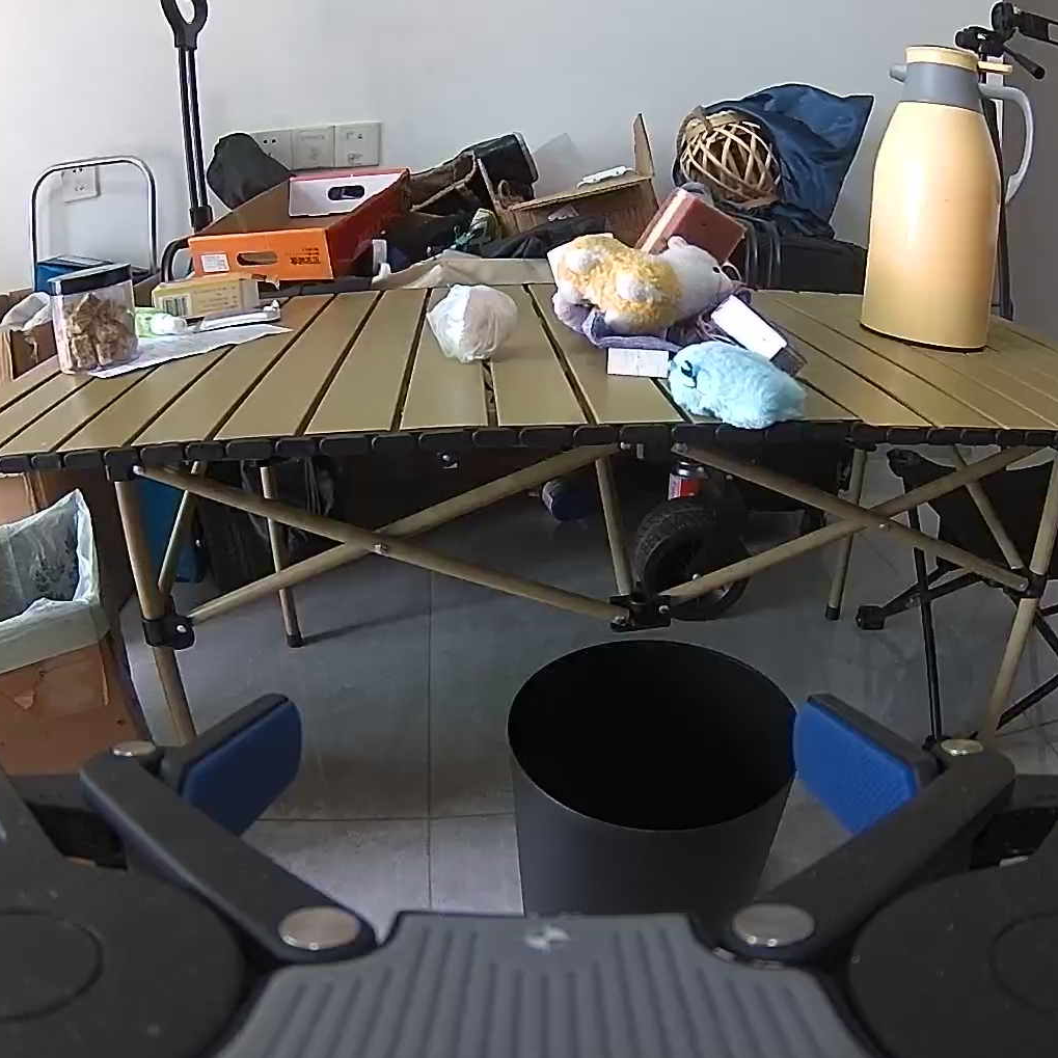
[request] From the camera's viewpoint, should the yellow-white plush toy be moved right or left to close the sideways gap to the plastic wrapper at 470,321?
(1) left
(2) right
[reply] (1) left
[request] Suppose a detector swapped the horizontal pixel positions of the yellow-white plush toy and the plastic wrapper, with x growing rightward. Would the x-value it gives the plastic wrapper be too small or too large?
(1) too small
(2) too large
[reply] (2) too large
[request] Moving the orange box at 263,241 away from the photo's centre by pulling: which side is the puller on, right or left?
(1) right
(2) left
[reply] (2) left
